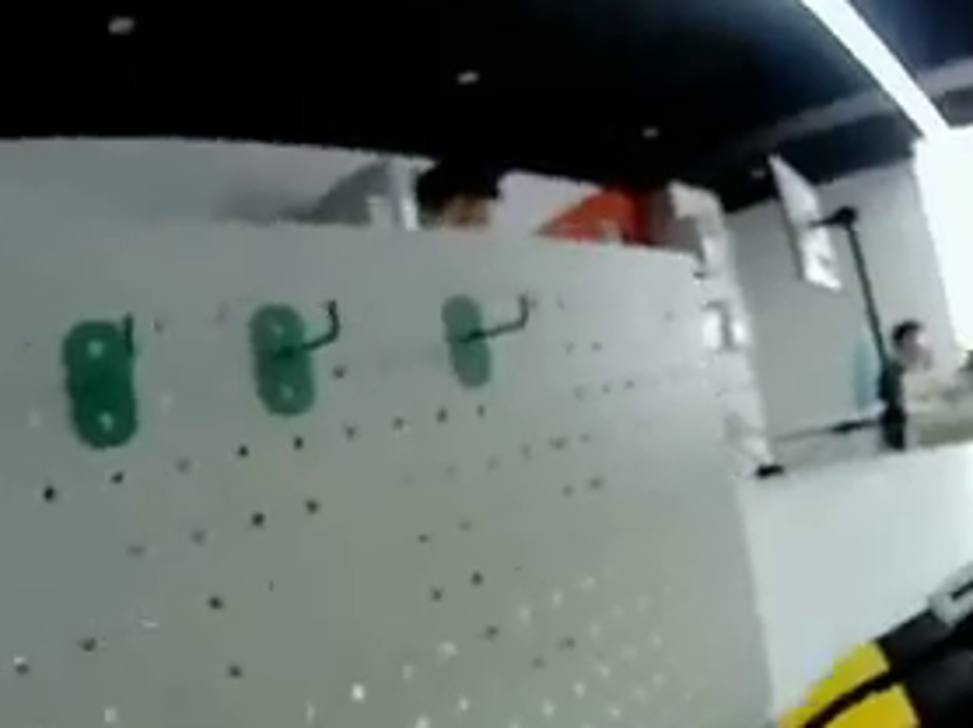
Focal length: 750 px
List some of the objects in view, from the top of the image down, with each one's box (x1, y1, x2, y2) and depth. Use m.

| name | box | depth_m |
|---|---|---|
| green pegboard hook | [444, 294, 536, 388] | 0.357 |
| green pegboard hook | [248, 301, 343, 416] | 0.278 |
| green pegboard hook | [63, 318, 140, 448] | 0.220 |

